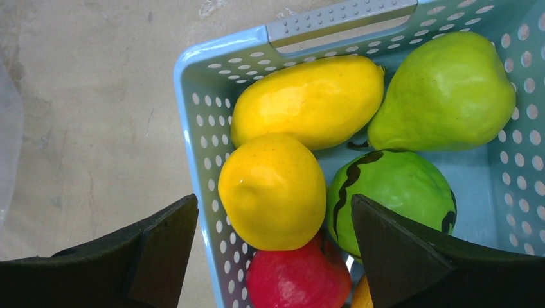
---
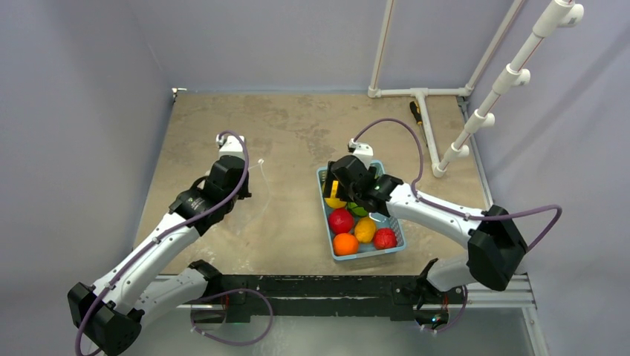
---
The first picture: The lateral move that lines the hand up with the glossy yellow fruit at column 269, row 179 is 0.1 inches left.
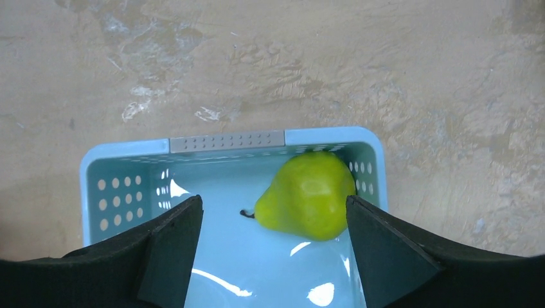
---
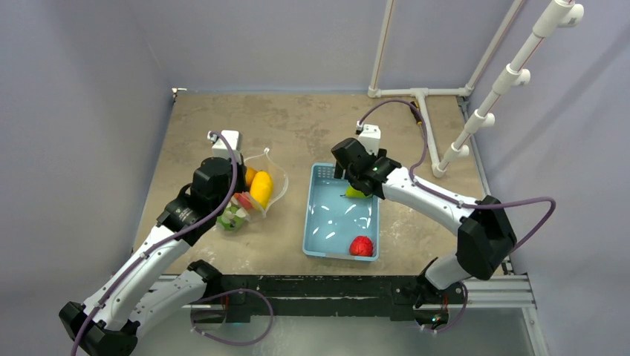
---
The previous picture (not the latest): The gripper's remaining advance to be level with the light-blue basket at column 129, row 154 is 2.0 inches.
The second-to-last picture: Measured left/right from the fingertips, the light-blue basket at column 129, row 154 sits 3.9 inches left.
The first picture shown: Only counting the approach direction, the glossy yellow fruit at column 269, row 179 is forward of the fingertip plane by 0.7 inches.
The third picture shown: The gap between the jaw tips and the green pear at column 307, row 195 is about 2.3 inches.
